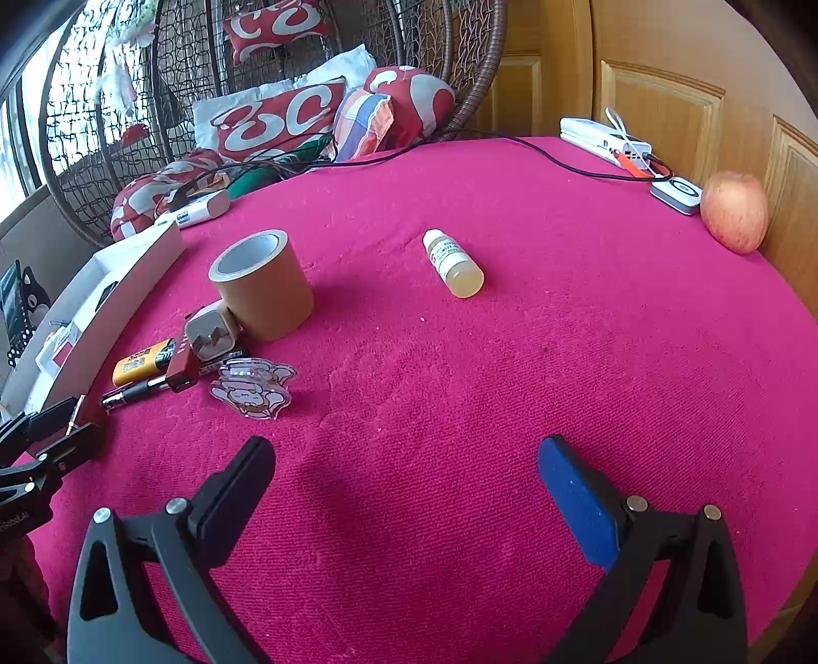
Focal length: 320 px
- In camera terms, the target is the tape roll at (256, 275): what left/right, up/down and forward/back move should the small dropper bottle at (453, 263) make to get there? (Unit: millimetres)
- left: 100 mm, down: 9 mm, back: 21 mm
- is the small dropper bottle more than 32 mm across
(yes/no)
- no
